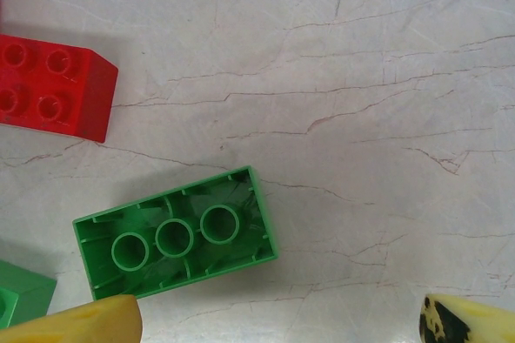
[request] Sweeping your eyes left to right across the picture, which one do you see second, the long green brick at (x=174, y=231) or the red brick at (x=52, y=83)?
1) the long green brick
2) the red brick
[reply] 1)
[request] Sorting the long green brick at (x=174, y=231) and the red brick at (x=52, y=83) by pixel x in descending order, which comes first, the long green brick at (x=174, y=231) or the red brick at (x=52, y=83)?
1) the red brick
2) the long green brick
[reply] 2)
